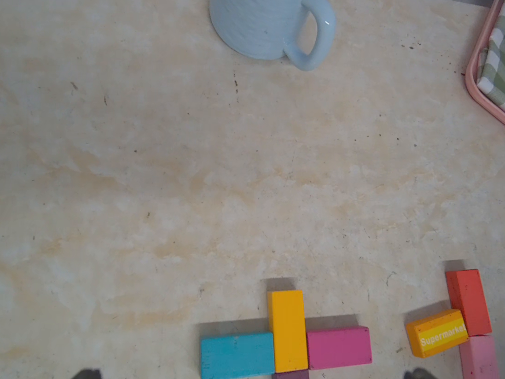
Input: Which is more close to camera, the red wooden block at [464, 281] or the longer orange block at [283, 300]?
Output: the longer orange block
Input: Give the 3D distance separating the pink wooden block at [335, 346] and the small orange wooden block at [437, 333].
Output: approximately 106 millimeters
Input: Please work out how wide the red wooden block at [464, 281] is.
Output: approximately 34 millimeters
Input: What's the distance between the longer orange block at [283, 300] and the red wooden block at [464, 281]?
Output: approximately 195 millimeters
